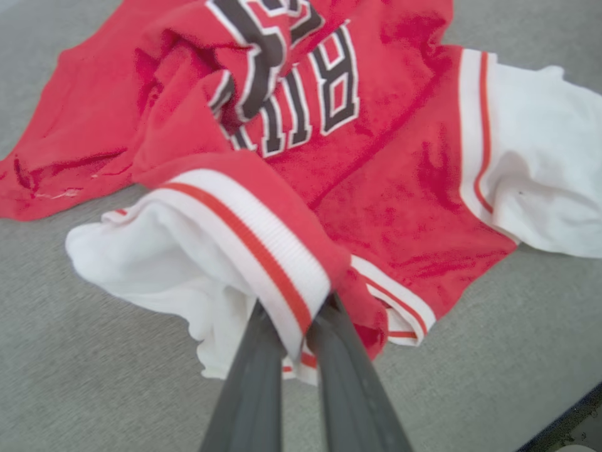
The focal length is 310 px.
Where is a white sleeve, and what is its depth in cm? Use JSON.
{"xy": [560, 127], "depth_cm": 15.6}
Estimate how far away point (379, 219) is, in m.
0.176
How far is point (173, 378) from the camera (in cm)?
16.7
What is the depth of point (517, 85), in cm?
16.2
